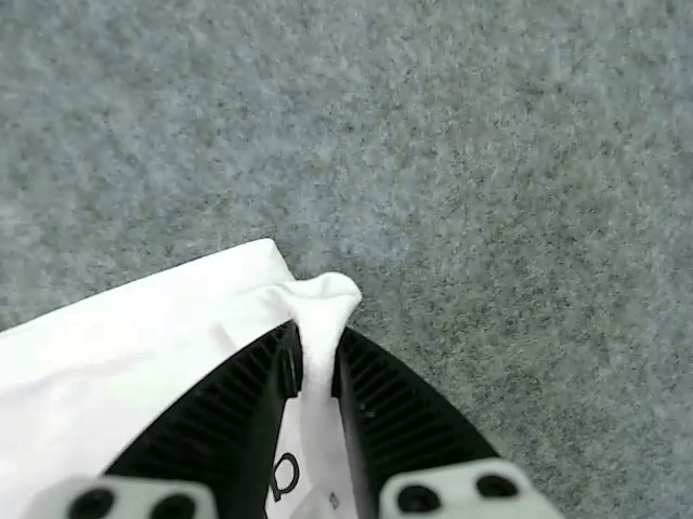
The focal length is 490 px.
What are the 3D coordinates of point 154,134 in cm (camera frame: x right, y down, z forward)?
(-5.8, -3.8, 16.0)

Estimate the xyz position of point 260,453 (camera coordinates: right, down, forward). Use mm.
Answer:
(-14, 39, 95)

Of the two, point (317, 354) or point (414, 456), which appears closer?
point (414, 456)

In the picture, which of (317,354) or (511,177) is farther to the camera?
(511,177)

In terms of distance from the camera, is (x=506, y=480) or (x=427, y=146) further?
(x=427, y=146)

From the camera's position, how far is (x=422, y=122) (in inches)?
6.80

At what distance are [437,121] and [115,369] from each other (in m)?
0.132

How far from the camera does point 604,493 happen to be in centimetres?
19.9

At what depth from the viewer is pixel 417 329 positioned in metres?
0.181

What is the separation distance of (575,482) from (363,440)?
0.499 feet

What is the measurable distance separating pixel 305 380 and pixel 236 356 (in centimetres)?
2.3

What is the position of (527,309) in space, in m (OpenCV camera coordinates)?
(0.073, 0.022, 0.187)

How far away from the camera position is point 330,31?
16.5 cm

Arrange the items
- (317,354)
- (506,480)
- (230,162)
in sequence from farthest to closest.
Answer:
(230,162) → (317,354) → (506,480)

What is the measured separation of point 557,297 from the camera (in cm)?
18.8

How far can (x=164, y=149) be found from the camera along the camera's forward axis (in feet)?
0.528

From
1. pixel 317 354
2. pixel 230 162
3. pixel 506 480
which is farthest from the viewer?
pixel 230 162

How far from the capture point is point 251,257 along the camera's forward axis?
0.530 feet

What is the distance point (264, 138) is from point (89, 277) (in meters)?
0.073

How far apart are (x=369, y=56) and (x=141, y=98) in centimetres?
7.6

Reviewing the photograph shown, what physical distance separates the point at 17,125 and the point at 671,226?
9.20 inches

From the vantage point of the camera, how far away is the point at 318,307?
0.435ft

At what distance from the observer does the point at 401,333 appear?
0.591ft
